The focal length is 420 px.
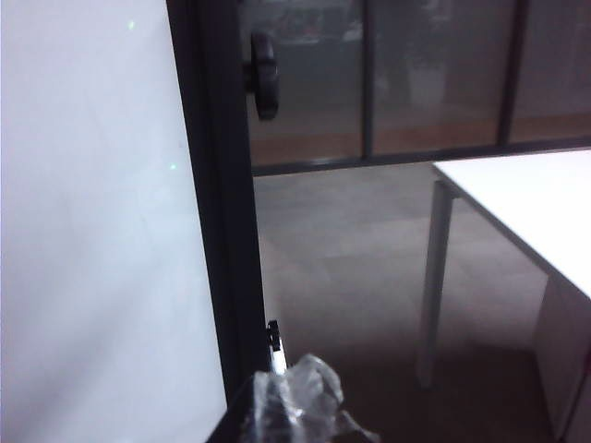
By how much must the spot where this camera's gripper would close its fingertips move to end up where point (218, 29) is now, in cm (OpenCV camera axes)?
(-3.3, -13.4, 11.8)

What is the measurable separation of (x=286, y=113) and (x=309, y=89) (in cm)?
22.5

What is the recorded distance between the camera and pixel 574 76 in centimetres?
297.9

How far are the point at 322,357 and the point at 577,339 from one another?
77.7cm

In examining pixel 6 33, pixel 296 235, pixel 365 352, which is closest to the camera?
pixel 6 33

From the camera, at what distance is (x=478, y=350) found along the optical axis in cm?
149.4

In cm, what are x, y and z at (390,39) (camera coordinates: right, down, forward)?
(59.4, -120.4, 280.4)

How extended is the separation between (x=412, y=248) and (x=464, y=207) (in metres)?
0.600

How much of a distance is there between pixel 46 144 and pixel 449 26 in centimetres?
307.5

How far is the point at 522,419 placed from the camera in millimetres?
1256

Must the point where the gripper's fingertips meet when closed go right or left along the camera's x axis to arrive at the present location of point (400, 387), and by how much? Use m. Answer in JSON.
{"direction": "right", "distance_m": 0.333}

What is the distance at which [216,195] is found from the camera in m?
0.259

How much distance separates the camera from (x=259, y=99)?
235mm

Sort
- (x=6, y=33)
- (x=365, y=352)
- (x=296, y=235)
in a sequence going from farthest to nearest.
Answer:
(x=296, y=235), (x=365, y=352), (x=6, y=33)

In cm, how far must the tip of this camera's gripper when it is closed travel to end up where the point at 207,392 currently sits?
27.8

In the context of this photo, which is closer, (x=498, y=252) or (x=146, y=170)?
(x=146, y=170)

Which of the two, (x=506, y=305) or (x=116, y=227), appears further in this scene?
(x=506, y=305)

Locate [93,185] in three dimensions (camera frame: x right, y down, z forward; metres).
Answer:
(-0.124, -0.021, 0.253)

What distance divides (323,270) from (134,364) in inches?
65.71

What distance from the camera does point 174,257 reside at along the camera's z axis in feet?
0.930

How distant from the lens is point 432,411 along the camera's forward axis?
50.83 inches

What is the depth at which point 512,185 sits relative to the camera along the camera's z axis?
0.925m

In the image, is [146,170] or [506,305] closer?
[146,170]

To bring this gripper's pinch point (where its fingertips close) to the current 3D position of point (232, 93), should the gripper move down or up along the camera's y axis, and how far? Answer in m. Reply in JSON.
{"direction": "up", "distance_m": 0.106}

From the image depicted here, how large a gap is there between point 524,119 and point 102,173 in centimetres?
342.5

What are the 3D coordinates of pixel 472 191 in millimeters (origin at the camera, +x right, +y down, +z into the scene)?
(371, -62, 912)

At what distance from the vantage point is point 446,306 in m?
1.708
